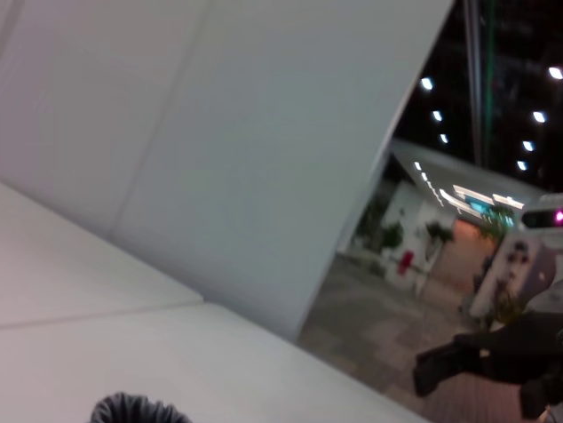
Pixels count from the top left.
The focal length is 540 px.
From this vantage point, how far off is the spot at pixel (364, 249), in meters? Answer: 5.397 m
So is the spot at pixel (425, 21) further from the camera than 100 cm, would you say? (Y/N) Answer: N
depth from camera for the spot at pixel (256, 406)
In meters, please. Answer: 0.525 m
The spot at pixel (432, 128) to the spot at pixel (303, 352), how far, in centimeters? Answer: 516.9 cm
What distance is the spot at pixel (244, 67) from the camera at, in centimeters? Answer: 86.1 cm
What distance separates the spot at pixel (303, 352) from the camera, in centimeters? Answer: 76.1 cm
